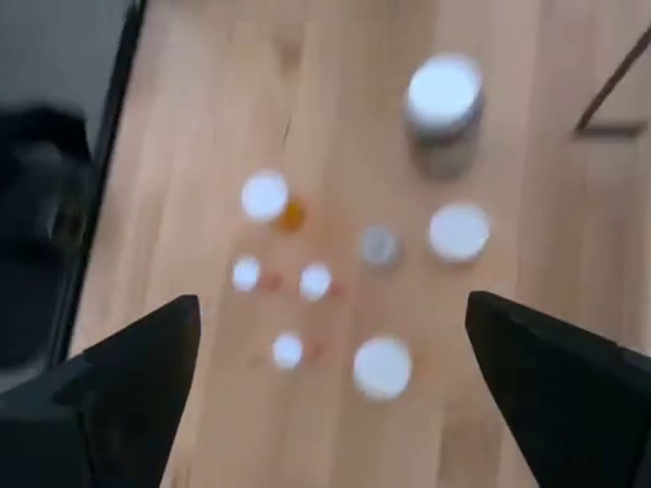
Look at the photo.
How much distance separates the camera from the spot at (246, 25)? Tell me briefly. Around 53.0 centimetres.
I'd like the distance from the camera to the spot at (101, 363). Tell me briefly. Looks like 6.7 centimetres.
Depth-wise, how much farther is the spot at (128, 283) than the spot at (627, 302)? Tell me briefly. Just about 12.6 centimetres.
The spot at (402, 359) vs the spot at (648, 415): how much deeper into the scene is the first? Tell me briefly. Just about 28.7 centimetres.
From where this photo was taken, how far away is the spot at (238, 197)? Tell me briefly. It's roughly 48.4 centimetres from the lens.
